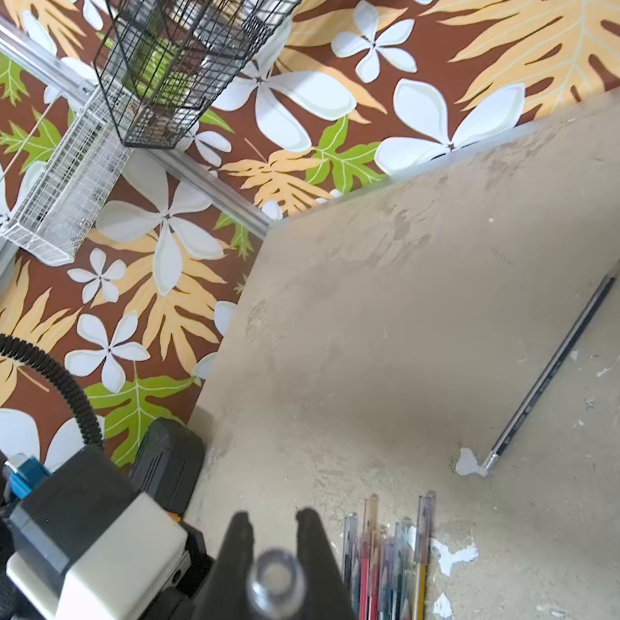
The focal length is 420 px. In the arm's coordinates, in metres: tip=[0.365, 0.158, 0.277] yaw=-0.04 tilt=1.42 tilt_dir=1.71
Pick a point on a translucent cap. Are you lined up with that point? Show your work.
Translucent cap: pixel (275, 578)
Where the gripper would land if it went straight down: below the picture
Offset right in the picture ≈ 0.019 m
Offset up in the picture ≈ -0.016 m (as if seen from straight overhead; perspective puts the point's pixel above the landing spot)
Picture right, in the arm's axes = (cos(yaw), sin(yaw)) = (cos(-0.04), sin(-0.04)) = (0.999, -0.040)
Picture up, in the arm's axes = (-sin(yaw), cos(yaw)) = (0.040, 0.999)
Move = offset right × picture right + offset up × picture up = 0.019 × (0.999, -0.040) + (-0.016) × (0.040, 0.999) = (0.018, -0.017) m
New position = tip + move = (0.365, 0.158) + (0.018, -0.017) = (0.383, 0.141) m
Distance to move = √(0.018² + (-0.017)²) = 0.025 m
Lined up (within 0.02 m)? 0.025 ≥ 0.02, so no
